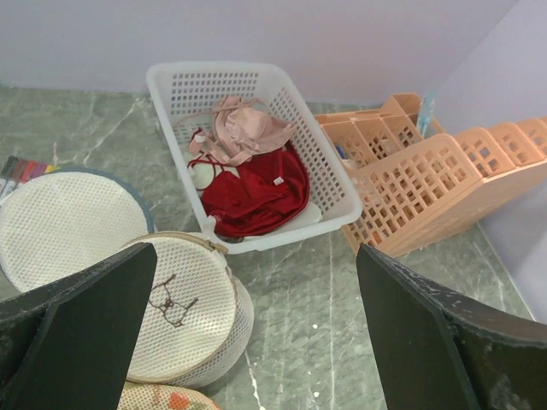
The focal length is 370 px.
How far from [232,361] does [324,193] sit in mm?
309

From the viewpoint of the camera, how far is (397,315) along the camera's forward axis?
0.102 metres

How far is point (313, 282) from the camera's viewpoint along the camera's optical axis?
0.602 meters

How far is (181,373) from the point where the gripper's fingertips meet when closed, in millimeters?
311

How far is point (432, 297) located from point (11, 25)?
2.201ft

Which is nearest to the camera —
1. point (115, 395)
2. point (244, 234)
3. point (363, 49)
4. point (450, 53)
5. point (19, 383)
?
point (19, 383)

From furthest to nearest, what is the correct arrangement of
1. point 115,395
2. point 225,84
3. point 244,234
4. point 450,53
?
point 450,53, point 225,84, point 244,234, point 115,395

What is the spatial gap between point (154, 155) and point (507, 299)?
73.5 centimetres

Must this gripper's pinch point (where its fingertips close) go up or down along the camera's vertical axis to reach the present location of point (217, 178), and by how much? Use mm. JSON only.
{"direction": "up", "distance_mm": 62}

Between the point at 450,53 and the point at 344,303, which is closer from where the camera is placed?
the point at 344,303

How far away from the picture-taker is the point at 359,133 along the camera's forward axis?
0.705 m

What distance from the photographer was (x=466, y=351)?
2.64 inches

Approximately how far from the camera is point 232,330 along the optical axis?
0.440 m

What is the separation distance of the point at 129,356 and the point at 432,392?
9.6cm

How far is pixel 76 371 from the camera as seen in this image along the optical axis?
8.9 cm

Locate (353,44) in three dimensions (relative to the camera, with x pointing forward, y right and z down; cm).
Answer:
(75.0, 16.2, -32.5)

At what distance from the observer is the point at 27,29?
1.771 feet

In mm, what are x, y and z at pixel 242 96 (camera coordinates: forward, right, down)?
(708, -60, -207)

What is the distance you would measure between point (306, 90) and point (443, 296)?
0.782 metres

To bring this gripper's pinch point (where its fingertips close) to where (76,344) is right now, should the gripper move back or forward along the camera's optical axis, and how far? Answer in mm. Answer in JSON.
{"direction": "back", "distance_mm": 60}

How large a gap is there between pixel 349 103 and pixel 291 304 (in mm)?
544

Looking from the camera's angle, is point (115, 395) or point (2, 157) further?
point (2, 157)

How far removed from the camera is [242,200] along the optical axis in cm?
60.2

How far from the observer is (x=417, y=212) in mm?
532

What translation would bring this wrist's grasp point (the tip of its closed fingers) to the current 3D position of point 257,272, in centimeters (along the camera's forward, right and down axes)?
(42.8, -1.7, 8.6)

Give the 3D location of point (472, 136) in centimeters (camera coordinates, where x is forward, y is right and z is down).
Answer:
(52.3, 28.2, -9.8)

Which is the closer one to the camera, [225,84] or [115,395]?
[115,395]
